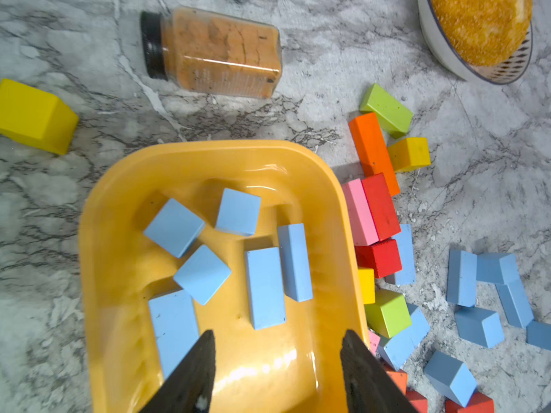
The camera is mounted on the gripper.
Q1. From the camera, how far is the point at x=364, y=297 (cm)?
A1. 21 centimeters

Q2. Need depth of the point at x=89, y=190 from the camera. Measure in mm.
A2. 174 millimeters

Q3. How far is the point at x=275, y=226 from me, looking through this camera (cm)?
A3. 21 centimeters

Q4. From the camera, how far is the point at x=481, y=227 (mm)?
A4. 309 millimeters

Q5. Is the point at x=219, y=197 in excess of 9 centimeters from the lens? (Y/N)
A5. Y

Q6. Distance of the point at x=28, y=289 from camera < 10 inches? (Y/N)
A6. Y

